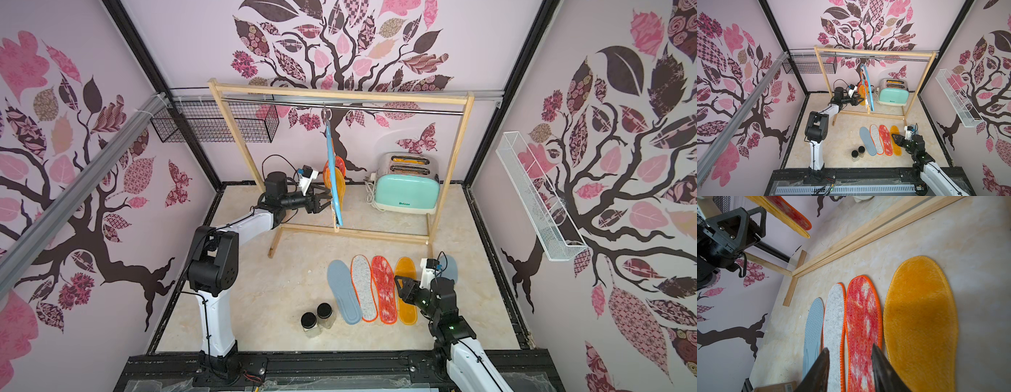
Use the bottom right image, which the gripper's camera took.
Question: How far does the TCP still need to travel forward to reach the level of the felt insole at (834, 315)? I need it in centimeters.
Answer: roughly 12.8 cm

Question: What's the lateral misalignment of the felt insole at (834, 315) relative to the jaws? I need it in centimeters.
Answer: 3.5 cm left

